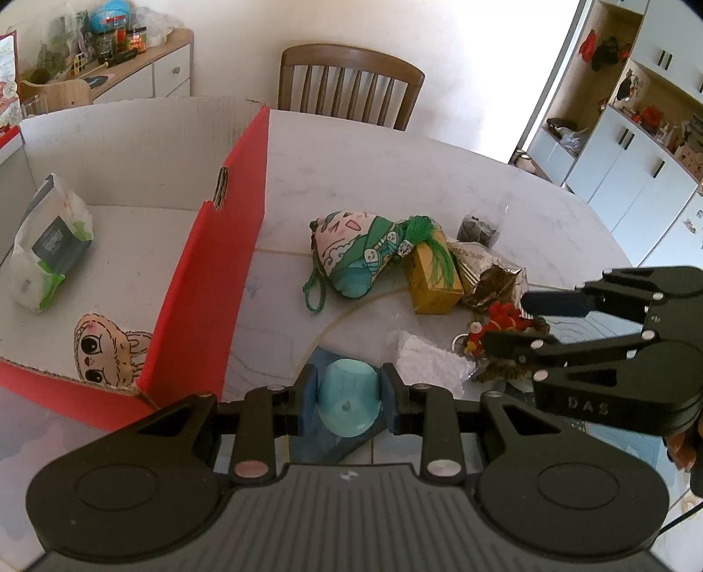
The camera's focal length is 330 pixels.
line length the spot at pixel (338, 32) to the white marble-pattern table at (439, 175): 791 mm
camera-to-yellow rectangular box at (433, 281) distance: 230 mm
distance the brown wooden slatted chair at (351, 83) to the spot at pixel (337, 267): 936 mm
